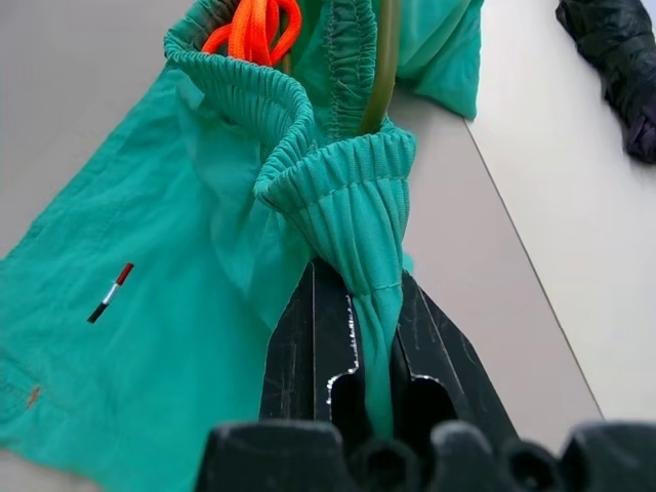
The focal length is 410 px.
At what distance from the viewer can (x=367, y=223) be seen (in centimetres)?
7.0

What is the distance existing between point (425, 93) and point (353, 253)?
11.70 inches

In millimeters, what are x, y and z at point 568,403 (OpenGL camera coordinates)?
(164, -107, -271)

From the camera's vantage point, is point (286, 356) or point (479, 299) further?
point (479, 299)

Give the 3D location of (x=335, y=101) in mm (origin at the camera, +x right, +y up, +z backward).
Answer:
(3, 43, -122)

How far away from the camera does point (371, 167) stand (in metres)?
0.07

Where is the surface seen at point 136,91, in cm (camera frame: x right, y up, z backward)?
(-12.9, 10.5, -27.6)

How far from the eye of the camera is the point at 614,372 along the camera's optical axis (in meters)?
0.29

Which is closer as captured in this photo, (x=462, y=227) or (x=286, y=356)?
(x=286, y=356)

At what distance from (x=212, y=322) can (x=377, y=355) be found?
0.17 m

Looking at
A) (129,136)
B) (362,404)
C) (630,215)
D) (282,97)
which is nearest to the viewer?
(362,404)

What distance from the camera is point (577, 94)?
42.6 cm

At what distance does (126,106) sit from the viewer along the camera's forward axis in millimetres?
269

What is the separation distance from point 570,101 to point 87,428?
49.0 centimetres

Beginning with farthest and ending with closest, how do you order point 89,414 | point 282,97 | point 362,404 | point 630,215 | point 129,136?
point 630,215 → point 129,136 → point 89,414 → point 282,97 → point 362,404

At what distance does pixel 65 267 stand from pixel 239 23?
0.17 meters

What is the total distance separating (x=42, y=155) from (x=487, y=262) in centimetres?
30.3

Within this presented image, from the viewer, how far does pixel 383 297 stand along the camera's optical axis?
0.07m

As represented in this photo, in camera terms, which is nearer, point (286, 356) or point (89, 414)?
point (286, 356)

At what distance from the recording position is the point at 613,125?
1.381 feet

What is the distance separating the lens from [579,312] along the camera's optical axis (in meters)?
0.30

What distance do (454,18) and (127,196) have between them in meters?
0.23

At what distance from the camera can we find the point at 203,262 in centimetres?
23.0
